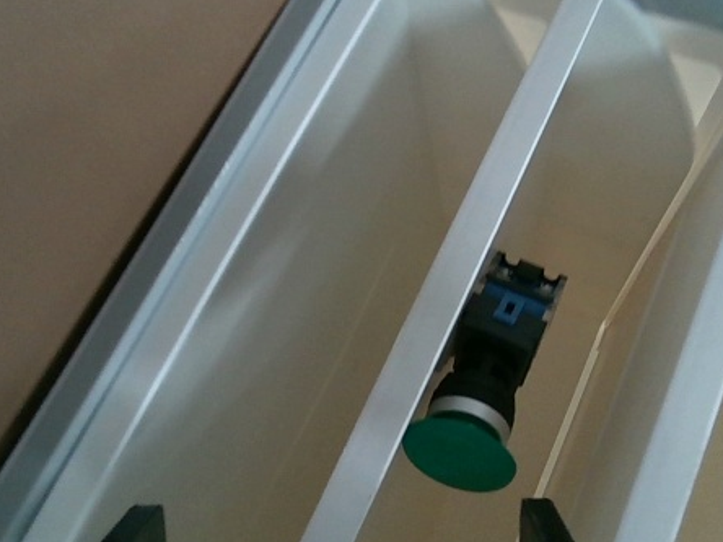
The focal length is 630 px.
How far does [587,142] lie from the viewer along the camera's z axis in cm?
25.5

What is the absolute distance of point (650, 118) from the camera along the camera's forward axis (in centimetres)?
23.3

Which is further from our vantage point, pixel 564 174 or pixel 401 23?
pixel 564 174

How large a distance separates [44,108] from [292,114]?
0.234ft

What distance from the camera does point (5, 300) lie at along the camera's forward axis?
0.495ft

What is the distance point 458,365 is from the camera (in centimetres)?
22.6

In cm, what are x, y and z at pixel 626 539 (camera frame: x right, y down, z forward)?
(6.1, 6.1, 14.0)

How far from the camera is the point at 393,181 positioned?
0.911 feet

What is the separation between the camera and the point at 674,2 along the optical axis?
0.195 meters

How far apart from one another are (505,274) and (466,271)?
75mm

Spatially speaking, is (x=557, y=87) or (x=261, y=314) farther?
(x=261, y=314)

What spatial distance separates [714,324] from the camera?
0.502 ft

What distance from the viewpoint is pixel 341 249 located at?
25.3cm

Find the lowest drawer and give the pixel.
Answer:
(251, 420)

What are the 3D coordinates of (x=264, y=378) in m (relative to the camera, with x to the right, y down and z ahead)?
(-0.035, 0.039, 0.233)

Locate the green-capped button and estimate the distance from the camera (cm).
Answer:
(487, 380), 21.6 cm

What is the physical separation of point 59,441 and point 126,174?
71 millimetres

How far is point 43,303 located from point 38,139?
0.142 ft

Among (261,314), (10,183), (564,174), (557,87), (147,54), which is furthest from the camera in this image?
(564,174)
